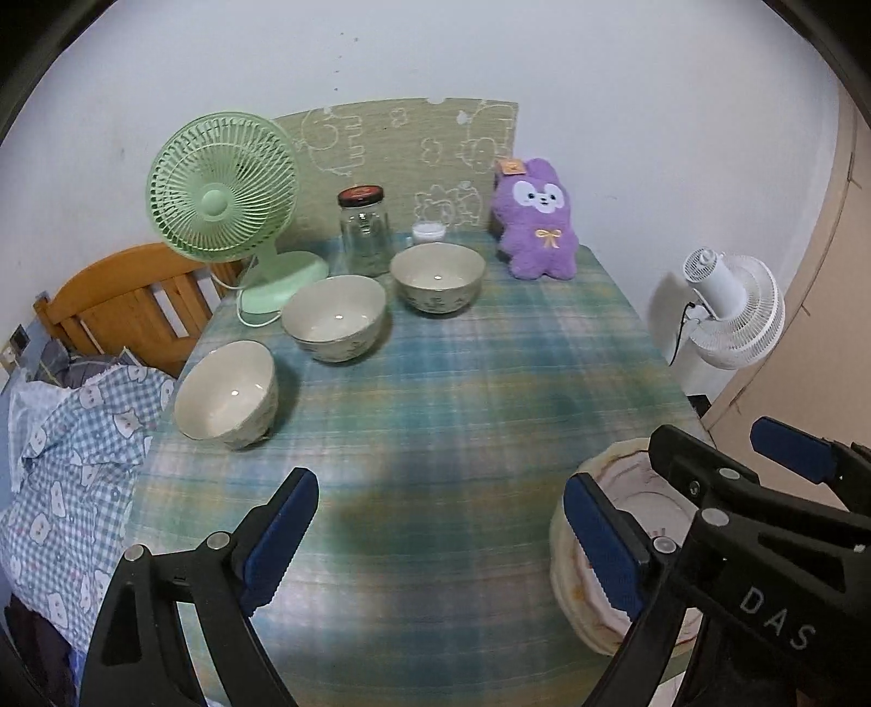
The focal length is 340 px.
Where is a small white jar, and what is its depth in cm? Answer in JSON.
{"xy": [428, 233], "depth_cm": 47.3}
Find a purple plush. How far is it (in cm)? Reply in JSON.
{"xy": [536, 221], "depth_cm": 46.7}
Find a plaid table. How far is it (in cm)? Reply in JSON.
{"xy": [490, 381], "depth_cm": 37.5}
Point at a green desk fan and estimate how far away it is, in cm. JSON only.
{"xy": [223, 191], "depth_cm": 27.9}
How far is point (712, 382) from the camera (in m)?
1.059
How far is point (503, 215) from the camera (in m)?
0.496
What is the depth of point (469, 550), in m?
0.255
